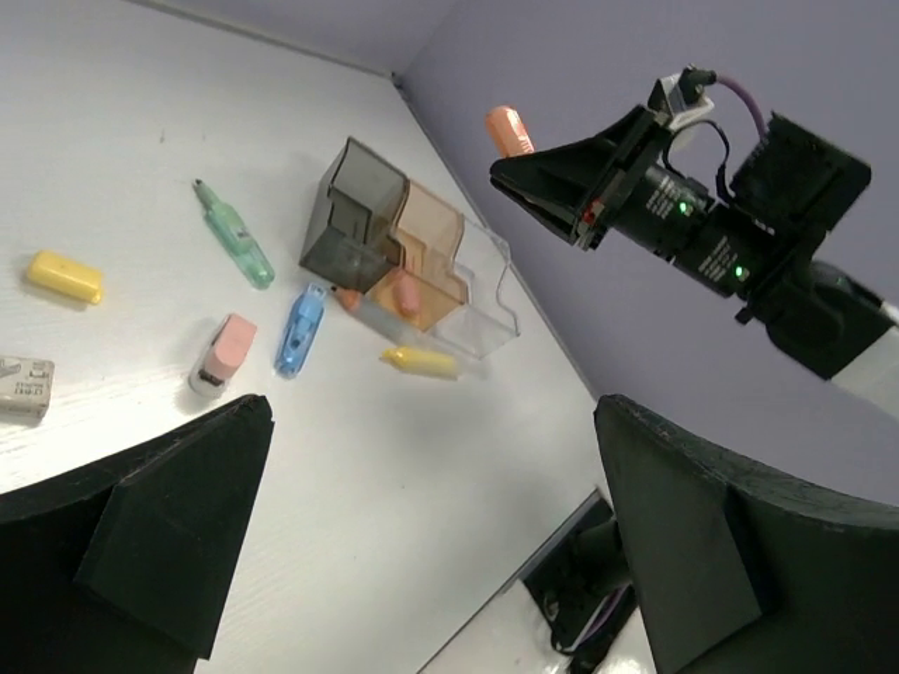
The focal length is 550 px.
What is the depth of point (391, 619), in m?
0.405
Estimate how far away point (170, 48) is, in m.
0.573
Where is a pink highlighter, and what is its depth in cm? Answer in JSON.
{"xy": [226, 354], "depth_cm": 38.1}
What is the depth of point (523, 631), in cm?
48.2
